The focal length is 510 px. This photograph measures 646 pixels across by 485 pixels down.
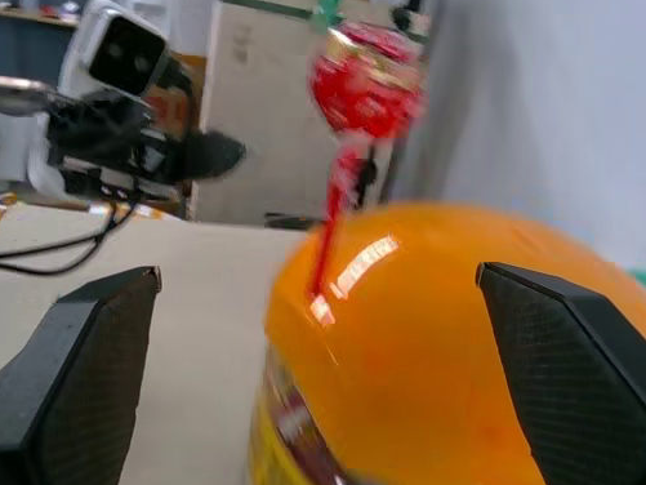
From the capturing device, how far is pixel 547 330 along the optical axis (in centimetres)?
8.0

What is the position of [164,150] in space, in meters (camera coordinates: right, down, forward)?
(-0.093, -0.054, 0.294)

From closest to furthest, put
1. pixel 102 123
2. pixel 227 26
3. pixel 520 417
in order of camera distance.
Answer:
pixel 520 417 → pixel 102 123 → pixel 227 26

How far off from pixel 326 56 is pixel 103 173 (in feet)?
0.66

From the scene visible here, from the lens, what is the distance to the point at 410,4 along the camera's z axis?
1194 mm

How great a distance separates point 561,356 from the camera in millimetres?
76

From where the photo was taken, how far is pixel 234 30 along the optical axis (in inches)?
39.15

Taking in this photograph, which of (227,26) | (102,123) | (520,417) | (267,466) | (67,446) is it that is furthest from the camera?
(227,26)

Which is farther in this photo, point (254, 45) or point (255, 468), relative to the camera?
point (254, 45)

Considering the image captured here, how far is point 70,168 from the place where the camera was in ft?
0.94

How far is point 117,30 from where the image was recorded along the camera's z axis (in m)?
0.26

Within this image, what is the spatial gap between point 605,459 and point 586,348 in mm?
14

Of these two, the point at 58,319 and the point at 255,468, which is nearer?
the point at 58,319

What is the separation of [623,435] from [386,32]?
0.351ft

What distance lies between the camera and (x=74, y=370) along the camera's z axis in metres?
0.06

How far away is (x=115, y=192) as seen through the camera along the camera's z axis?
301 mm

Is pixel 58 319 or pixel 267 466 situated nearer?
pixel 58 319

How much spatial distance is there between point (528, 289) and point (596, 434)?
0.087ft

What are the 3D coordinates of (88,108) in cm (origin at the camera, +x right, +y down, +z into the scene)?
(-12.8, -7.3, 27.2)

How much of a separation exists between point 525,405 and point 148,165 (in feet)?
0.85

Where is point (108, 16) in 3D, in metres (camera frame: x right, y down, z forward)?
(-0.111, -0.117, 0.257)

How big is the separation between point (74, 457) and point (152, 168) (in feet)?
0.83

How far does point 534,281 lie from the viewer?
8.7 cm
